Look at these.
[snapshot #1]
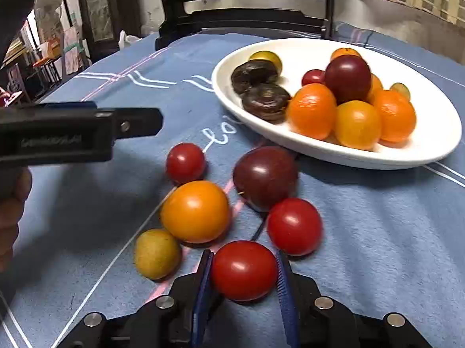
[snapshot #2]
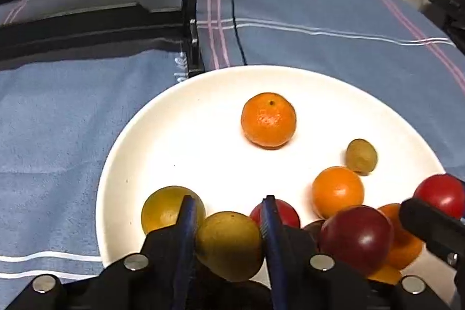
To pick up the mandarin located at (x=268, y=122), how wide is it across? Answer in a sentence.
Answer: To fit around the mandarin located at (x=268, y=122), the fingers should spread 43 mm.
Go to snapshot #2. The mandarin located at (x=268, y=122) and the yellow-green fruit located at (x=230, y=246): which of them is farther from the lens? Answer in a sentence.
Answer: Of the pair the mandarin located at (x=268, y=122) and the yellow-green fruit located at (x=230, y=246), the one farther out is the mandarin.
